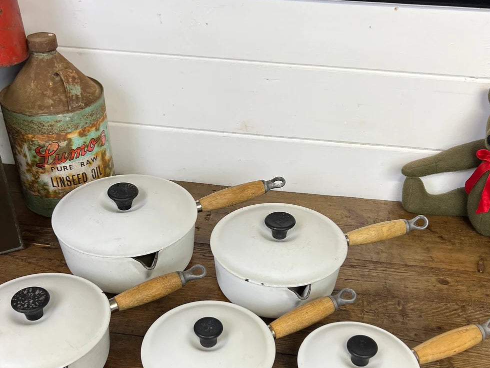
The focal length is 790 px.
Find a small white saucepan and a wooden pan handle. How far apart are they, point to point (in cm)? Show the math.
Small white saucepan: at (48, 333), depth ≈ 103.8 cm
Wooden pan handle: at (156, 288), depth ≈ 113.5 cm
Difference across the image ≈ 14.2 cm
Depth difference = 113.5 - 103.8 = 9.7 cm
Distance = √(difference across the image² + depth difference²) = √(14.2² + 9.7²) = 17.2 cm
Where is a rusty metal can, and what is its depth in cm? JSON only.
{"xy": [55, 125], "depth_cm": 127.4}
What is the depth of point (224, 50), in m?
1.366
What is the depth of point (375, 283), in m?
1.281
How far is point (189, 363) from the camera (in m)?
1.010
